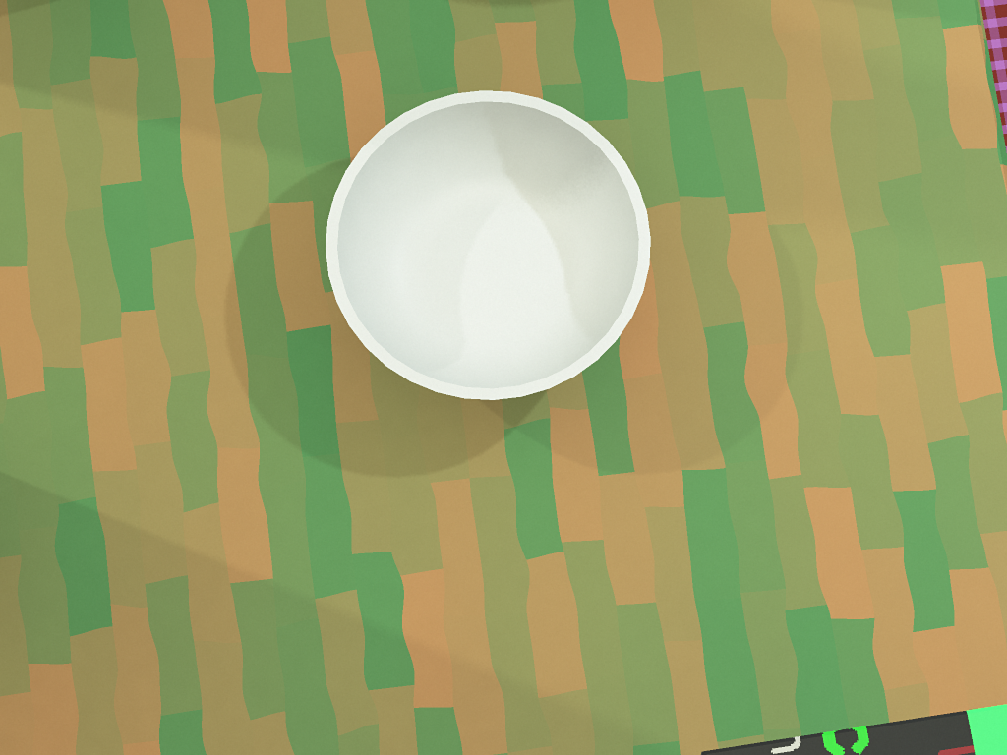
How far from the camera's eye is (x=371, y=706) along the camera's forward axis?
3.127ft

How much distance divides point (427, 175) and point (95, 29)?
0.330 ft

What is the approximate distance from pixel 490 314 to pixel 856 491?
106mm

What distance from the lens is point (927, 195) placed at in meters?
0.99

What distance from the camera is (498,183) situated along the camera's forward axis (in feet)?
3.24

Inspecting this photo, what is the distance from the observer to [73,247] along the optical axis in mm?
987

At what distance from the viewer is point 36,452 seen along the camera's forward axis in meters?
0.97

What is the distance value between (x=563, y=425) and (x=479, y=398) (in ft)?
0.11

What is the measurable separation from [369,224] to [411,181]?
0.02 metres

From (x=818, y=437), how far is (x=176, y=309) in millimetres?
172

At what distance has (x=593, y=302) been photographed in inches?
38.29

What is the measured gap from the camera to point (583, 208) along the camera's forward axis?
0.98m

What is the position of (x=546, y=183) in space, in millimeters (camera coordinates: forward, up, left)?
(984, 51, -11)

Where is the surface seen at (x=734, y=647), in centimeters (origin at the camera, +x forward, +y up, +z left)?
(95.7, -6.9, -5.9)

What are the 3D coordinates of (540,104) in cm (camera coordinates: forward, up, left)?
(97.1, 7.1, -1.0)

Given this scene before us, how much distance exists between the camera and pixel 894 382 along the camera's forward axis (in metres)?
0.98

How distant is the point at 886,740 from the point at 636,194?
267mm

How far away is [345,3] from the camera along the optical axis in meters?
1.01
